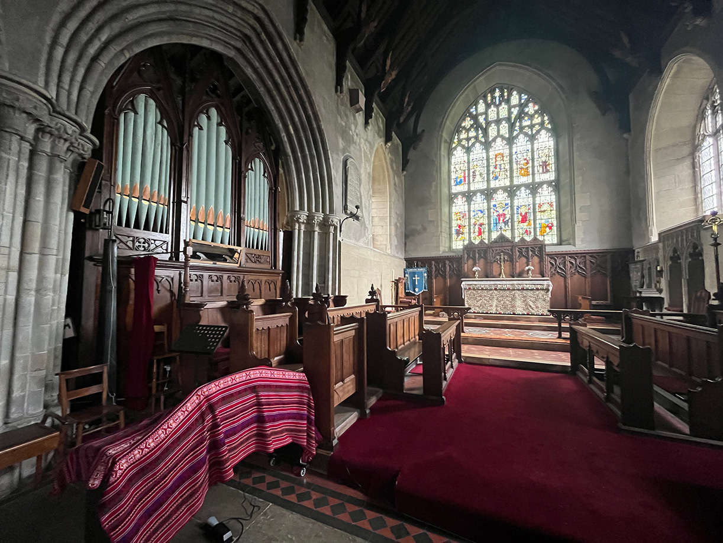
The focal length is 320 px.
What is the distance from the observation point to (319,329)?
2434 mm

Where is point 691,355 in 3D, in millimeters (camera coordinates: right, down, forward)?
(2990, 760, 2852)

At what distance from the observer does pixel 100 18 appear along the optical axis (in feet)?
9.30

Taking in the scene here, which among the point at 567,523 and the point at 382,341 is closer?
the point at 567,523

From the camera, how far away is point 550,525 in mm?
1547

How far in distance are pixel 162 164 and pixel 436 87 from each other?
31.6ft

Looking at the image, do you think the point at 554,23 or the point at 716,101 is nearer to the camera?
the point at 716,101

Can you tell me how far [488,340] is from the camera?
5754mm

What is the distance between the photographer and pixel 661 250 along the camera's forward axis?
6.62 metres

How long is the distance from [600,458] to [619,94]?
10.0m

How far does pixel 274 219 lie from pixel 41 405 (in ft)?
14.0

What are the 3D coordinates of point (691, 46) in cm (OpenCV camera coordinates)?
(576, -392, 550)

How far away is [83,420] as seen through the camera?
7.46ft

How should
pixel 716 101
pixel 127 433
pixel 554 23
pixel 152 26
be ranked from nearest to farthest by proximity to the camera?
pixel 127 433, pixel 152 26, pixel 716 101, pixel 554 23

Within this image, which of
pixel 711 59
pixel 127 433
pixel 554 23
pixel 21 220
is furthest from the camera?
pixel 554 23

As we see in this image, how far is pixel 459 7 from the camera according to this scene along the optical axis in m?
8.59

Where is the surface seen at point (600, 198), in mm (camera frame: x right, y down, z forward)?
(6597, -2022, 8688)

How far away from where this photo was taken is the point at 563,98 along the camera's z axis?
927 cm

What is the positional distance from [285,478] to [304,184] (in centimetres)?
504

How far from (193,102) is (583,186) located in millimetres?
9683

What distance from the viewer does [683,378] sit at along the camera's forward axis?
116 inches

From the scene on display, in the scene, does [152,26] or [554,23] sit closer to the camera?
[152,26]

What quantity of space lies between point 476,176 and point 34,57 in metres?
10.5
